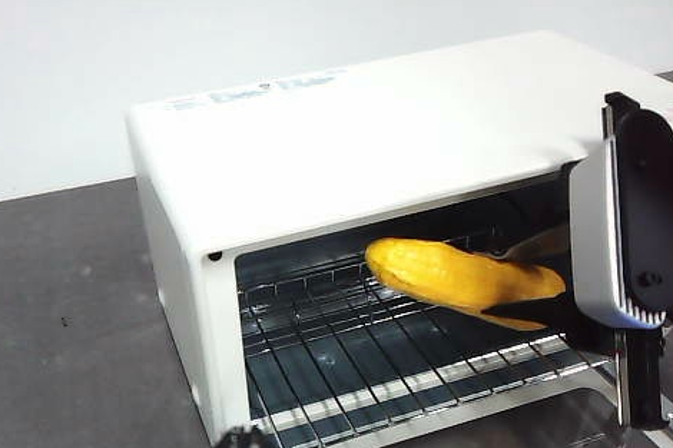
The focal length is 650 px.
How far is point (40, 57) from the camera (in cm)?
71.7
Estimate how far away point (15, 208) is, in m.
0.792
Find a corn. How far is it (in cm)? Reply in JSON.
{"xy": [438, 274], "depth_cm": 35.0}
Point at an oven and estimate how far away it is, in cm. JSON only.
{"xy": [269, 179], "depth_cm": 37.1}
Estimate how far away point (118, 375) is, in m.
0.549
